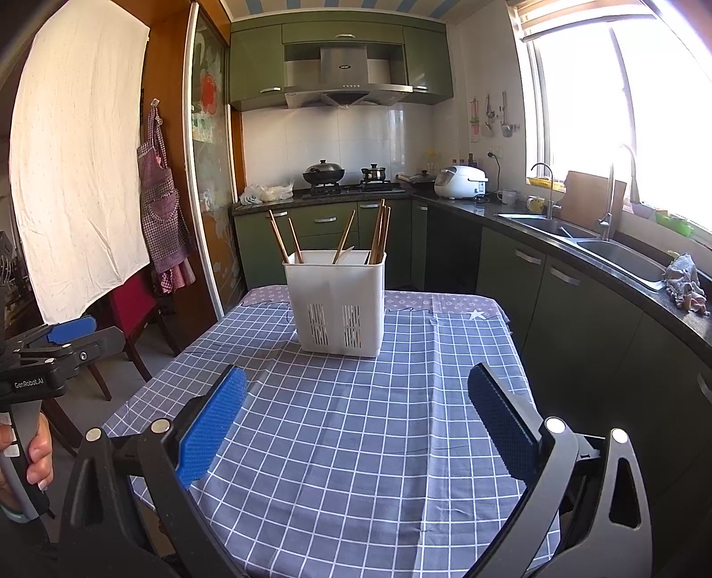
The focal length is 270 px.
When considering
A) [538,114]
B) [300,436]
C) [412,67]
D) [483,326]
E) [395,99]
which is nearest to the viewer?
[300,436]

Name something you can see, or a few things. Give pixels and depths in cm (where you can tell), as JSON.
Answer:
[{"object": "rice cooker", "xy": [460, 180], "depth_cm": 143.9}, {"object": "sink", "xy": [579, 239]}]

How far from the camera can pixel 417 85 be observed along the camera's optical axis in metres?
1.62

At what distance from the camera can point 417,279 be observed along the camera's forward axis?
80.26 inches

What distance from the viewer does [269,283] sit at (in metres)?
1.99

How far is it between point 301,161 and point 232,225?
0.82 meters

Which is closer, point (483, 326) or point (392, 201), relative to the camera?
point (483, 326)

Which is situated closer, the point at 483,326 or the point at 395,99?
the point at 483,326

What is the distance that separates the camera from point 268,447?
0.28 metres

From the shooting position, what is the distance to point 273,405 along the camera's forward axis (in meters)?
0.34

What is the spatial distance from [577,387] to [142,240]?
6.150 feet

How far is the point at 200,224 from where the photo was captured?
1190 millimetres

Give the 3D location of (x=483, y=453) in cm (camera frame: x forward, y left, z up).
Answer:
(24.8, -14.7, -18.2)

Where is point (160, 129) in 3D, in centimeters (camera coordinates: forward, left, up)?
(95.1, 98.8, 84.2)

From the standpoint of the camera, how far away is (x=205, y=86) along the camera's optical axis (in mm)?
1103

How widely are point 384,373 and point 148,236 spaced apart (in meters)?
1.33

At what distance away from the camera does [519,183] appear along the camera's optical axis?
1.38 metres

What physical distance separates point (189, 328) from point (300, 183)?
1.47m
